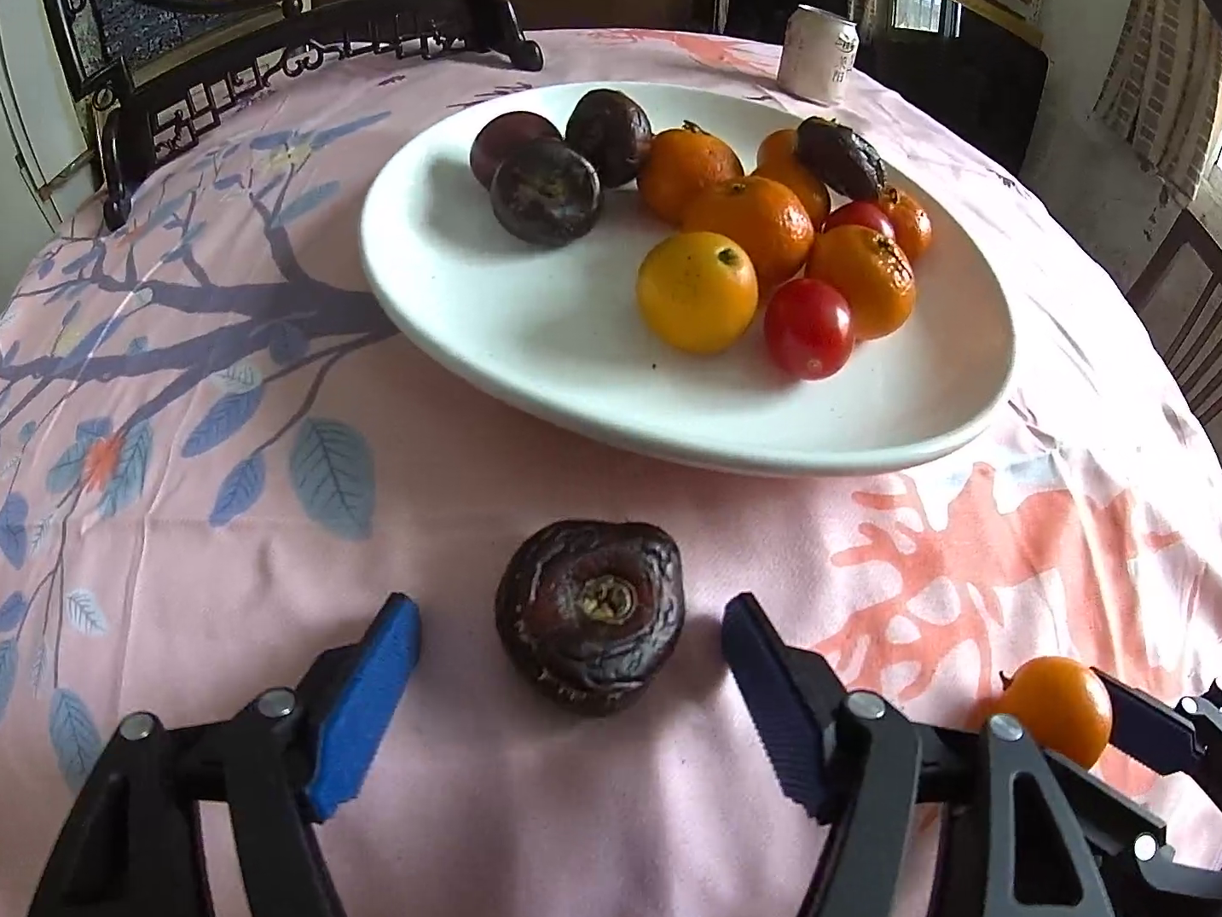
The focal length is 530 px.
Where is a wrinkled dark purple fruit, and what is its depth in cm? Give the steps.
Position in the image: (591, 597)
Opposite edges: (495, 618), (684, 618)
Size in pixels = 684 - 495 = 189 px
Physical size ≈ 3.9 cm
Depth = focal length × physical size / size in pixels = 530 × 3.9 / 189 = 10.9 cm
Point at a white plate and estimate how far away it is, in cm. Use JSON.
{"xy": [548, 331], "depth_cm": 16.1}
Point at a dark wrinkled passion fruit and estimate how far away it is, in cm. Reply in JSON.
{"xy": [610, 127], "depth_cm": 16.9}
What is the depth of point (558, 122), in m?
0.23
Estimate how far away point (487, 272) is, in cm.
17.7
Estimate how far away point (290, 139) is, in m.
0.28
